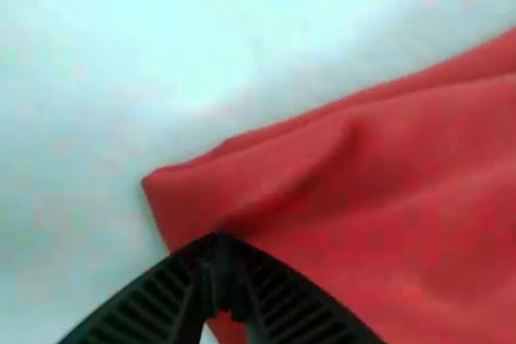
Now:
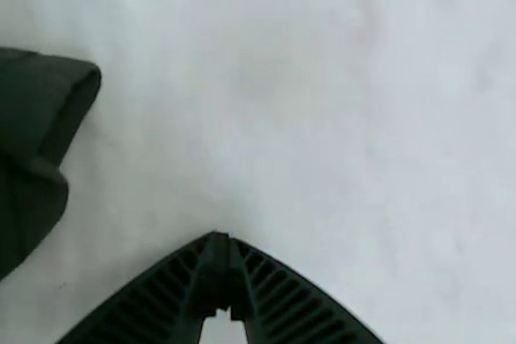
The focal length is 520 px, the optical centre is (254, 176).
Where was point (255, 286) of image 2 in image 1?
on the gripper
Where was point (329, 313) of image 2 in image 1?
on the gripper
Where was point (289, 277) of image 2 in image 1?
on the gripper
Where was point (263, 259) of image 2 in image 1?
on the gripper
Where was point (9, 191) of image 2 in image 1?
out of view
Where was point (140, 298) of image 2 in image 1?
on the gripper
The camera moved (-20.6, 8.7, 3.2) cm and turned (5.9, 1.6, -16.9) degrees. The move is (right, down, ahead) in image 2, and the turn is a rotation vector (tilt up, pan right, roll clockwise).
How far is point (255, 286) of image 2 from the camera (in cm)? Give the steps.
In image 1: it moves with the camera, so can't triangulate
Depth by eye ≈ 10.4 cm
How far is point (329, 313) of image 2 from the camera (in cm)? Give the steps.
In image 1: it moves with the camera, so can't triangulate
Depth by eye ≈ 9.6 cm
